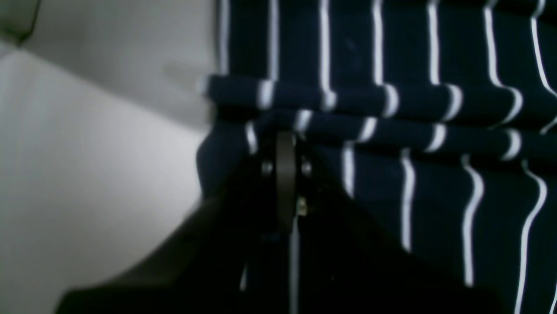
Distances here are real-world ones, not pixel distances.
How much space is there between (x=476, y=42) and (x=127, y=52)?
0.688ft

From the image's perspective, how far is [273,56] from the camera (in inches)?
5.36

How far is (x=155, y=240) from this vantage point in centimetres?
13.0

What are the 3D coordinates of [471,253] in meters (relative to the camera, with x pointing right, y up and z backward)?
(0.103, -0.051, -0.128)

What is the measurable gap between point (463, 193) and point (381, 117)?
64mm

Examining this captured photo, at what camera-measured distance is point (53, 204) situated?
0.469ft

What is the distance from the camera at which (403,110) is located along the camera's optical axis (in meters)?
0.13

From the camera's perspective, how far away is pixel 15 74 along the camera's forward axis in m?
0.15

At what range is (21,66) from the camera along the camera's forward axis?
0.15 metres

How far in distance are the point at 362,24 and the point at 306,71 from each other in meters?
0.04

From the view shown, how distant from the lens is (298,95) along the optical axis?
126 mm

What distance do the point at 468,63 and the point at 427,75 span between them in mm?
26

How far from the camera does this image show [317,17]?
0.14m

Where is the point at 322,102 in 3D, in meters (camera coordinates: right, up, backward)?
(0.021, 0.030, -0.127)

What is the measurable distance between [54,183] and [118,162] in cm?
4.6

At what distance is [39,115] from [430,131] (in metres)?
0.24

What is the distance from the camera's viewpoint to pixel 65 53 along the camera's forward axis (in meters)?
0.15

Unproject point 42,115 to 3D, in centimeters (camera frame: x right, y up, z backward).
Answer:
(-15.5, 2.8, -14.9)
